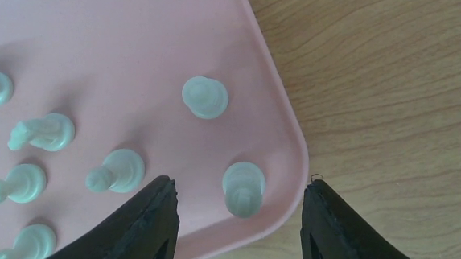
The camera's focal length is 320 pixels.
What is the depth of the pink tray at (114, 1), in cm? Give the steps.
Actual size ≈ 13.2 cm
Opposite edges: (14, 80), (280, 80)
Size in the image = 280 - 14 = 266 px
Depth = focal length · actual size / size in the image = 320 · 13.2 / 266 = 15.9 cm
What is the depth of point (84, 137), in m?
0.152
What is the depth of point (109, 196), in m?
0.149
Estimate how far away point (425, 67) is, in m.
0.156
